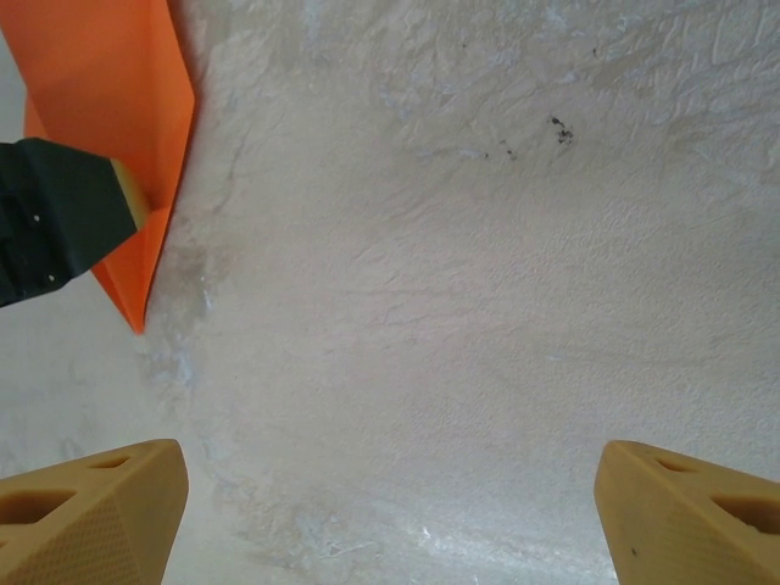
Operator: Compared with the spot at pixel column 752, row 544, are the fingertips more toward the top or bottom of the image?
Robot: top
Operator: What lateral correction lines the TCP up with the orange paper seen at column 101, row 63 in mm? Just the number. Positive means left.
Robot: 165
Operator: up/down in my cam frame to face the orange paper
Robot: up
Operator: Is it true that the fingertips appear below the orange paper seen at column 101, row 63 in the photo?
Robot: yes
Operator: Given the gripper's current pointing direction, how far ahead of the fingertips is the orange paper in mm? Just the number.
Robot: 227
